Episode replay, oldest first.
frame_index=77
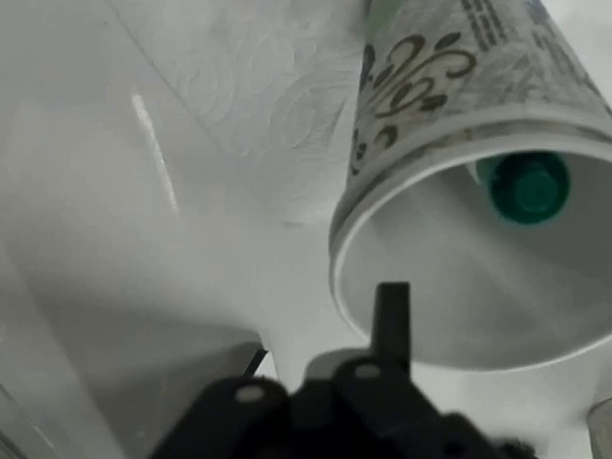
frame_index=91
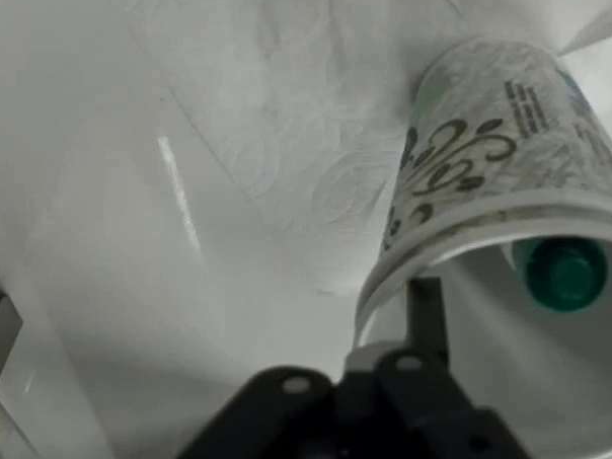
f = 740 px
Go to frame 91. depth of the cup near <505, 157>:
174 millimeters
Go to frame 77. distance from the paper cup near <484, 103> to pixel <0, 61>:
193 millimeters
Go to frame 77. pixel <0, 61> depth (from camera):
282 millimeters
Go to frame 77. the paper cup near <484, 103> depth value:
161 millimeters
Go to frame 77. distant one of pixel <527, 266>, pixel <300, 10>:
pixel <300, 10>
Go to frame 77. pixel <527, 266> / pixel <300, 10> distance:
118 millimeters
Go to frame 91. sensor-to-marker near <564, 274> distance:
171 millimeters
